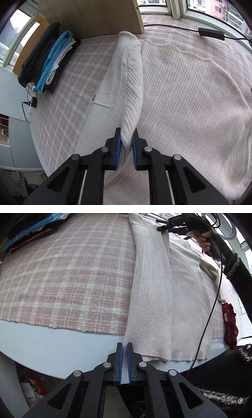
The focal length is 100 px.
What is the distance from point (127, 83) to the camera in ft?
0.44

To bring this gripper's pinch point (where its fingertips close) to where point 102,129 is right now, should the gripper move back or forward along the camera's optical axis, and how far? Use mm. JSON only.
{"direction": "forward", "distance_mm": 27}

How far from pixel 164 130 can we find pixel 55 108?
0.31 metres

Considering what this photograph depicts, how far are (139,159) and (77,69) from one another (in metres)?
0.28

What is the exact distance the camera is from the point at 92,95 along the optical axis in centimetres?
19.4

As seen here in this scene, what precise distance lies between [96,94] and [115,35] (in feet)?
0.61

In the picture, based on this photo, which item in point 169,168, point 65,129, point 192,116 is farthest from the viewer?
point 65,129

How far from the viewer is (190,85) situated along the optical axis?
125 millimetres

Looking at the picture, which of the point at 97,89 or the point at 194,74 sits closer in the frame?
the point at 194,74

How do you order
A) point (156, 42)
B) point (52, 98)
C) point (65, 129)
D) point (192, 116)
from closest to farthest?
1. point (192, 116)
2. point (156, 42)
3. point (65, 129)
4. point (52, 98)

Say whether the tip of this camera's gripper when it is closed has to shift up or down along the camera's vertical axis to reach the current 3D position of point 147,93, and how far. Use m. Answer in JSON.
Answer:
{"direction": "up", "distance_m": 0.053}

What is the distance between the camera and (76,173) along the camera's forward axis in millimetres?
47

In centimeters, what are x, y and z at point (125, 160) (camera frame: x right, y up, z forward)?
(-0.1, -7.8, 12.0)

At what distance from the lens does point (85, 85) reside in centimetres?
21.2

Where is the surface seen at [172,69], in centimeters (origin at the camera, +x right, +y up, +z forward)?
(7.8, 5.8, 14.4)

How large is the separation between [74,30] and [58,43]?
0.10 meters

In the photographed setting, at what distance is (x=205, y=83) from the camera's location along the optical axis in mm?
115

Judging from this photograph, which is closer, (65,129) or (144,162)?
(144,162)

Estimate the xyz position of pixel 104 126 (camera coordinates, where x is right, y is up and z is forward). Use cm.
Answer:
(-3.6, -3.7, 15.5)

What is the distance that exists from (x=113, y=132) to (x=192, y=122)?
120 millimetres

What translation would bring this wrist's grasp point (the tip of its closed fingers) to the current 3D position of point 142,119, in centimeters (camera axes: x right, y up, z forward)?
(2.3, 1.4, 1.3)

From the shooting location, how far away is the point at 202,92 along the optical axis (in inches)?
4.53

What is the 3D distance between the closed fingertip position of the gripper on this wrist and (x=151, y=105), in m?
0.05

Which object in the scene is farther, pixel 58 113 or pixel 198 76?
pixel 58 113

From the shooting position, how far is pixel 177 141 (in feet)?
0.38

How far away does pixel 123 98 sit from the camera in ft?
0.47

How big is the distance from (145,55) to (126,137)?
0.499 feet
